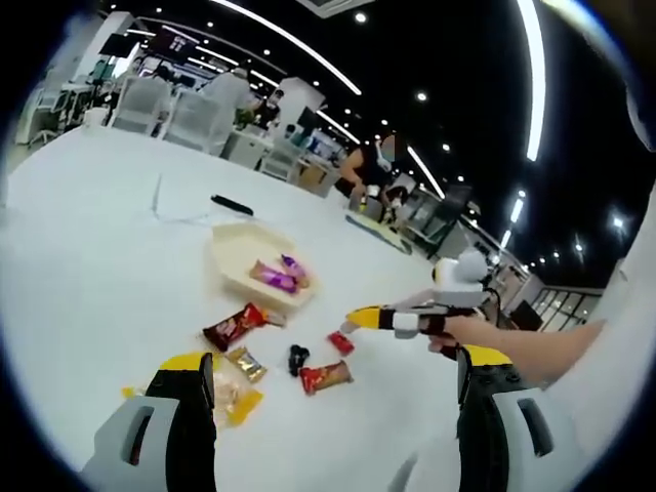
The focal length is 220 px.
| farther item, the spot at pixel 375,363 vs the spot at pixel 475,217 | spot at pixel 475,217 |
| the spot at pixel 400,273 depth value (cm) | 88 |
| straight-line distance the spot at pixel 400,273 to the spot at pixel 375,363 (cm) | 60 |
